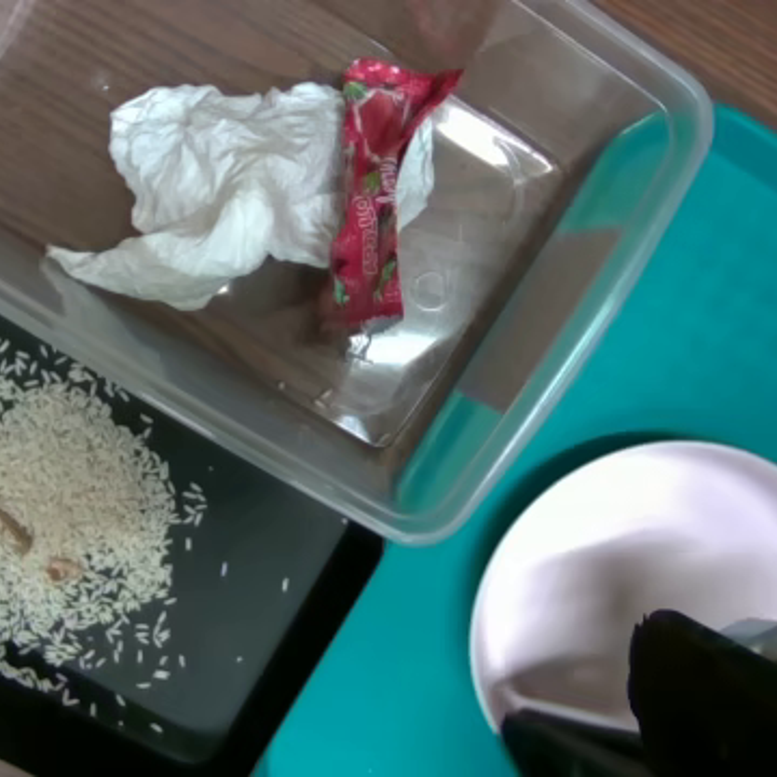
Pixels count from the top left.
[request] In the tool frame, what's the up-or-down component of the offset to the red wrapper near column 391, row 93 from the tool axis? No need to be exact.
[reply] 5 cm up
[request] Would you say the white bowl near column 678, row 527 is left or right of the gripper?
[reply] right
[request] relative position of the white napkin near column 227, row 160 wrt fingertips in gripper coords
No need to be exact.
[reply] 3 cm left; 3 cm up; 22 cm forward
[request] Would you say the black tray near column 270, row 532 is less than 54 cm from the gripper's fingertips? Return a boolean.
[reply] true
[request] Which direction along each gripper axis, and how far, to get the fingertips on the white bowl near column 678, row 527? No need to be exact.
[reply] 18 cm right; 14 cm down; 21 cm forward
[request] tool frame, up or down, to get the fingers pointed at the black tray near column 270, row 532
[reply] down
